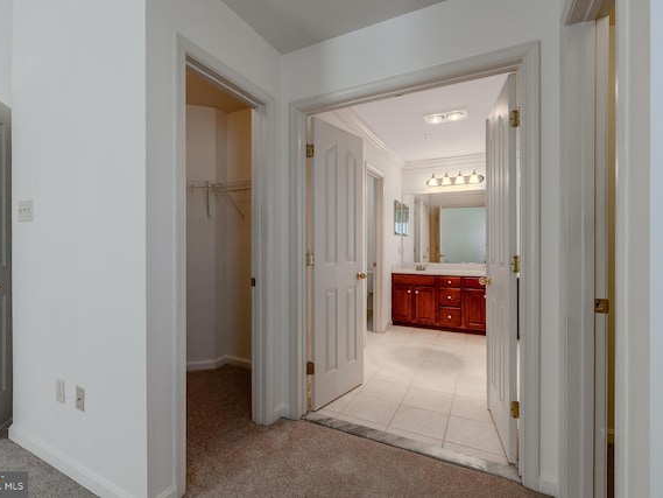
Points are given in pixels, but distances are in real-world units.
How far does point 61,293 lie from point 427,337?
12.9ft

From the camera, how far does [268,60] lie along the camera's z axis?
2204 millimetres

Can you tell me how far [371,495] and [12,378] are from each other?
2.30 meters

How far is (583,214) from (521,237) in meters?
0.30

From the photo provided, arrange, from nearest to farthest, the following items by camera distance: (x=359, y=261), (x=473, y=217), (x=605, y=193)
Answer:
(x=605, y=193)
(x=359, y=261)
(x=473, y=217)

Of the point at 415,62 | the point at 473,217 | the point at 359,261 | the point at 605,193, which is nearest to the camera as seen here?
the point at 605,193

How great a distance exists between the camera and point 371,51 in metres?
2.07

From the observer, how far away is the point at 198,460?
5.89 feet

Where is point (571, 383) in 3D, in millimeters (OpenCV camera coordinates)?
(1017, 569, 1478)

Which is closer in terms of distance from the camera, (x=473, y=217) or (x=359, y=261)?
(x=359, y=261)

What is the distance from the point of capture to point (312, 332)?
2.39 metres

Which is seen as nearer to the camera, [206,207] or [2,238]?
[2,238]

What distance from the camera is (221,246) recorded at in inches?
133

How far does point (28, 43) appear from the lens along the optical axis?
1811 millimetres

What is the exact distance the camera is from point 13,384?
1.99 metres

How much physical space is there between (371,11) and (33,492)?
2946 mm

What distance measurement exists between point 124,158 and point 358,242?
1.90 meters

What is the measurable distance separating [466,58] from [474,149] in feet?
10.6

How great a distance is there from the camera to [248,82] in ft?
6.57

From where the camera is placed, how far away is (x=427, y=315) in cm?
485

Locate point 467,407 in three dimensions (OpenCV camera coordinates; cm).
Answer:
(100, 116, 253)

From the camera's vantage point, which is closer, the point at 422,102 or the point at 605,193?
the point at 605,193

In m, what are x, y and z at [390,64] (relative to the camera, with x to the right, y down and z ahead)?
(0.35, -1.08, 2.01)
